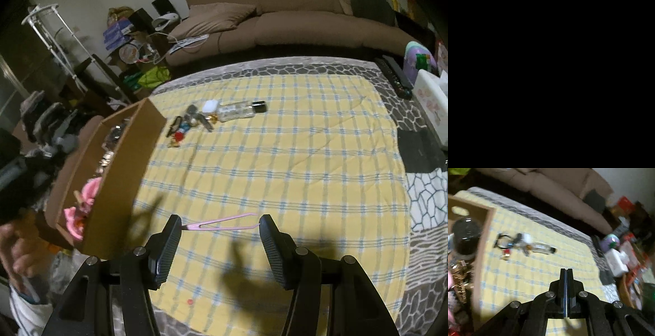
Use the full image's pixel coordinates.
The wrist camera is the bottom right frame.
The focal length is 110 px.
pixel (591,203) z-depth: 1.434m
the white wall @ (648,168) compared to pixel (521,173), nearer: pixel (521,173)
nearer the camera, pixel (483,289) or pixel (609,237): pixel (483,289)
